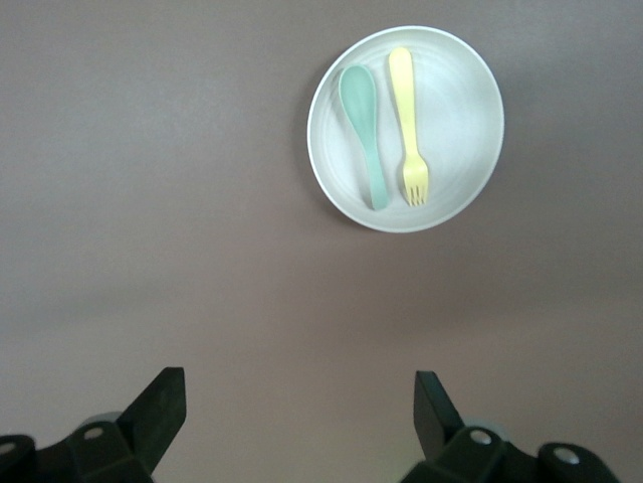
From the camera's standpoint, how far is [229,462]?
53.8 centimetres

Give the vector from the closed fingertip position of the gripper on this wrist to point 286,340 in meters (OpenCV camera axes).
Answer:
(-0.036, 0.055, 0.318)

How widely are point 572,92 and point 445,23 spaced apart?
0.155 meters

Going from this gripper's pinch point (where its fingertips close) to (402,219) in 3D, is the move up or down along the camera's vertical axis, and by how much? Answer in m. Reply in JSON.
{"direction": "up", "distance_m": 0.091}

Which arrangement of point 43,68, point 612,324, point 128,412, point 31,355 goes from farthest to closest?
point 612,324, point 31,355, point 43,68, point 128,412

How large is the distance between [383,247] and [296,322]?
13.9cm

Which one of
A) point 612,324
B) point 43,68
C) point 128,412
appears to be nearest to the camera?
point 128,412

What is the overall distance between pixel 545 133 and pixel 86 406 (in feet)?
2.104

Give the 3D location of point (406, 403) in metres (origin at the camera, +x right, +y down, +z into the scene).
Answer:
(0.110, 0.211, 0.522)

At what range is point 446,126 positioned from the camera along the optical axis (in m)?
0.410

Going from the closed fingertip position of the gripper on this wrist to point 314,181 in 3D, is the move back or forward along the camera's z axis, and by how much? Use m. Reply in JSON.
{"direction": "forward", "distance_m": 0.260}

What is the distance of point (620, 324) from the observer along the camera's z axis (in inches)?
19.76

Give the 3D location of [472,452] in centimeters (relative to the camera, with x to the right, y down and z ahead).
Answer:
(3.8, 5.2, 9.8)

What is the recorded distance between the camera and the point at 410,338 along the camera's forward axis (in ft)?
1.611

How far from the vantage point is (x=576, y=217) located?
1.485 ft

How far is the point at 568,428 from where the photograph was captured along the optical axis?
552mm

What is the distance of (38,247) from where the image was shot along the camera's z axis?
427 millimetres

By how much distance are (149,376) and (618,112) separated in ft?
2.050

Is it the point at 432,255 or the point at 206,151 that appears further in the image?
the point at 432,255

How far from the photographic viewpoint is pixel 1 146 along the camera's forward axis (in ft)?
1.286

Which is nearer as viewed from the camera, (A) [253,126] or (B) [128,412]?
(B) [128,412]

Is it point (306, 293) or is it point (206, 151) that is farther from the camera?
point (306, 293)

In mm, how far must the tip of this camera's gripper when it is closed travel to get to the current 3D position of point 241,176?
297

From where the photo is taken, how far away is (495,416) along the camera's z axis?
1.764ft

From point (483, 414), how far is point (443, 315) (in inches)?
6.74

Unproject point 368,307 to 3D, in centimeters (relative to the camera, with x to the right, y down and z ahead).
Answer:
(5.3, 7.5, 47.4)

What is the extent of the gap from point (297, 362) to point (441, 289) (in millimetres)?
201
